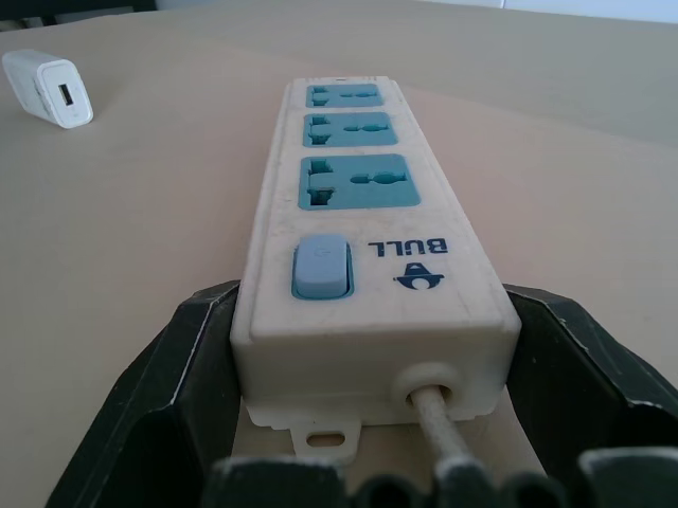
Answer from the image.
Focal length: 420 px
Q: Along the viewing direction, how far away is the white charger @ (47, 88)? (in cm) Return JSON.
A: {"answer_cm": 22.9}
Q: Distance of the spot at pixel (33, 108) from the lens? (in cm) Return JSON.
A: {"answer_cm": 24.5}
Q: If I'm looking through this camera, how far away is the spot at pixel (331, 437)? (in cm) Return JSON.
A: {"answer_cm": 8.7}
Q: distance from camera to the spot at pixel (635, 460)? (in cm) Return JSON.
A: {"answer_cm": 4.7}
Q: camera to the spot at pixel (480, 370) distance pls
(in cm) Return JSON.
A: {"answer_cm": 7.9}
Q: Estimate the distance from the camera to the spot at pixel (202, 362). (in cm) Return JSON.
A: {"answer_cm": 6.3}
